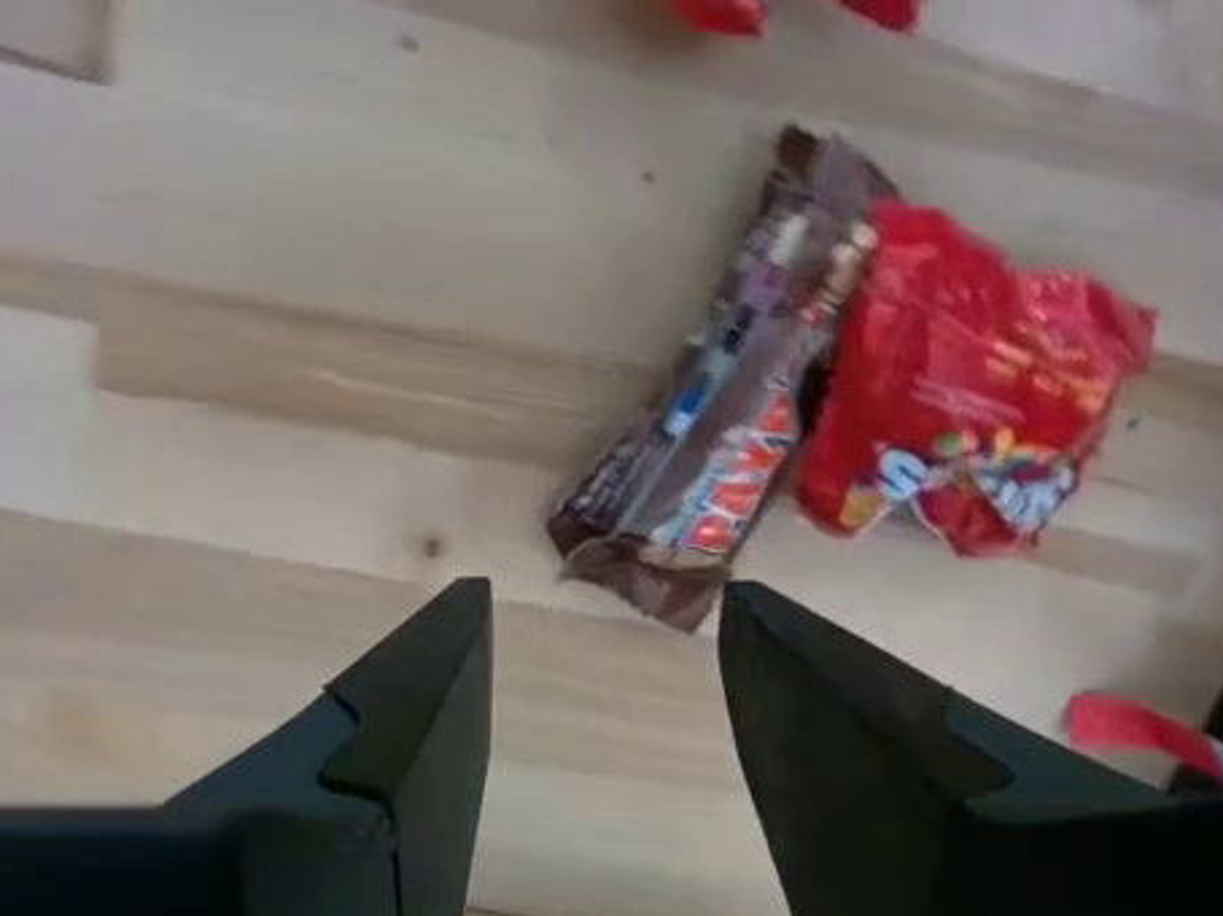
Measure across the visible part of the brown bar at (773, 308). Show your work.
Physical span ≈ 9.5 cm
Edges: (615, 589), (861, 153)
Apparent span = √((861 − 615)² + (589 − 153)²) = 501 px
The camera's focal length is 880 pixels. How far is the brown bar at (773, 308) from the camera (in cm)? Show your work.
Distance from the camera = focal length × physical span ÷ apparent span = 880 × 9.5 ÷ 501 = 16.7 cm
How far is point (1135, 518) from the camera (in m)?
0.200
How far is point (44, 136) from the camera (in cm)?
15.8
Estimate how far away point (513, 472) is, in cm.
18.7
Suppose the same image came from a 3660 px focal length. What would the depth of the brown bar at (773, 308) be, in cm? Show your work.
Distance from the camera = focal length × physical span ÷ apparent span = 3660 × 9.5 ÷ 501 = 69.4 cm
